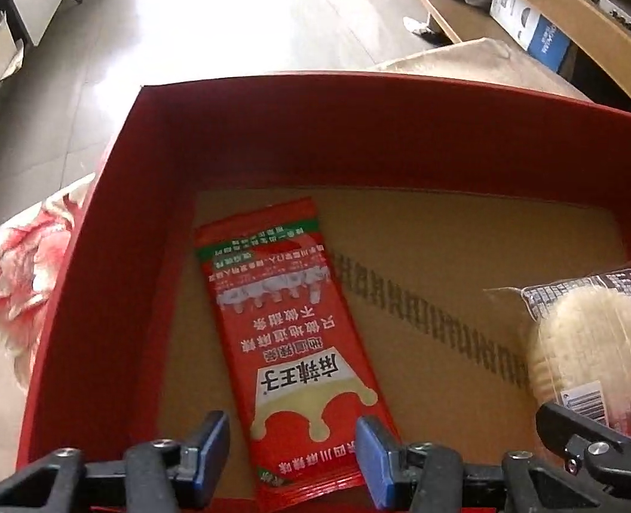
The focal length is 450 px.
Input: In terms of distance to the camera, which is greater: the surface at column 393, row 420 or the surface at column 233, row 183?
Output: the surface at column 233, row 183
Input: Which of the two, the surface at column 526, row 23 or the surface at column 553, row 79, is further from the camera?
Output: the surface at column 526, row 23
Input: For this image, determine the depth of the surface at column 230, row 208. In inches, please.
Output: approx. 8.7 in
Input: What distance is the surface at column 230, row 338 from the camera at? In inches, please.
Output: approx. 7.0 in
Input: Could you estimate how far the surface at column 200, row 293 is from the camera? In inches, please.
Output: approx. 7.8 in
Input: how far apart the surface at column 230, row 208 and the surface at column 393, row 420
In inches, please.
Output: approx. 5.1 in
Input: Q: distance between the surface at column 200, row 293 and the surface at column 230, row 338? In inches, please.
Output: approx. 1.3 in
